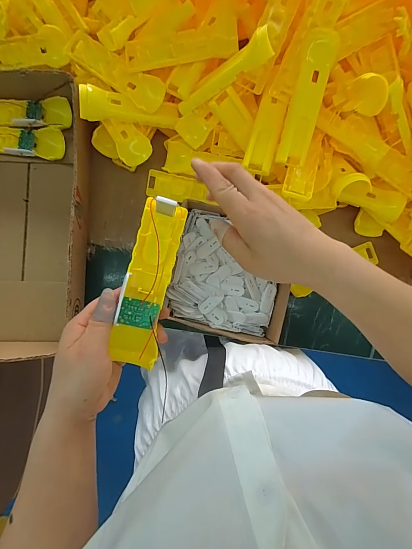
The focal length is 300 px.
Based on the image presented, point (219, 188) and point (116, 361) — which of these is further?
point (116, 361)

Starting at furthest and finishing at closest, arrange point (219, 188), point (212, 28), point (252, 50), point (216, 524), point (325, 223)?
point (325, 223)
point (212, 28)
point (252, 50)
point (219, 188)
point (216, 524)

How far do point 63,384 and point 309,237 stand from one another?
23.9 centimetres

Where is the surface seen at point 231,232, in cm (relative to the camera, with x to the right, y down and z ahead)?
(2.3, -3.7, 26.8)

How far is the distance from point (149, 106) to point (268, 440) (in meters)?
0.480

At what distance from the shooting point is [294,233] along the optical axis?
24.9 centimetres

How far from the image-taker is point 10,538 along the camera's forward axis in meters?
0.255

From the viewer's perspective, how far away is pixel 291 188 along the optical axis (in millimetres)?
429

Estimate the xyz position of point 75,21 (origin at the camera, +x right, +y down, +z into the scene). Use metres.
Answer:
(-0.214, -0.416, 0.496)

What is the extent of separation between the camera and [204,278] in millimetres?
512

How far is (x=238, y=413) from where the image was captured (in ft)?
0.747

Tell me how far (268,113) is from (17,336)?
53.8 centimetres

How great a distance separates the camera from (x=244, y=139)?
18.61 inches

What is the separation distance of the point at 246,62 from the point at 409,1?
0.907 feet

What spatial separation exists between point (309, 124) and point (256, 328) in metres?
0.324

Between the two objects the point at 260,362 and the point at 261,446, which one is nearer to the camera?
the point at 261,446

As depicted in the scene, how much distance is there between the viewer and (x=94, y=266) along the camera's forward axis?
0.530 m

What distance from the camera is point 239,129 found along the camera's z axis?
467 mm

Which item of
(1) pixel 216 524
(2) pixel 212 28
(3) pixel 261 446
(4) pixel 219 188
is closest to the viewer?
(1) pixel 216 524

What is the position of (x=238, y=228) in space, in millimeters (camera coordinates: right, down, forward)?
(28, -39, 253)

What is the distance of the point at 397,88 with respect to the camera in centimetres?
40.0

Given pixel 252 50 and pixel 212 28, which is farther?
pixel 212 28

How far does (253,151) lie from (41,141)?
0.357 m
